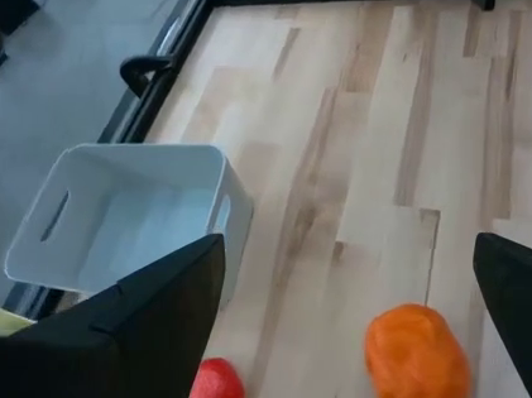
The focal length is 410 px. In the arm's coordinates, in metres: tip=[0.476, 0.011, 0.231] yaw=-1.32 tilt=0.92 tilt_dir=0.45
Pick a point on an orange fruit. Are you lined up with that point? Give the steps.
Orange fruit: pixel (415, 350)
Where the gripper would land if it went straight down: (403, 350)
Error right in the image ≈ 0.008 m
Error up in the image ≈ 0.000 m
Image right, in the arm's axes = (cos(yaw), sin(yaw)) = (cos(-1.32), sin(-1.32)) = (0.248, -0.969)
Image up, in the arm's axes = (-sin(yaw), cos(yaw)) = (0.969, 0.248)
Move = error right · image right + error up · image up = 0.008 · (0.248, -0.969) + 0.000 · (0.969, 0.248) = (0.002, -0.008) m
Target = tip + move = (0.476, 0.011) + (0.002, -0.008) = (0.478, 0.003) m
Length of the move = √(0.002² + (-0.008)²) = 0.008 m
Lined up (within 0.02 m)? 0.008 < 0.02, so yes
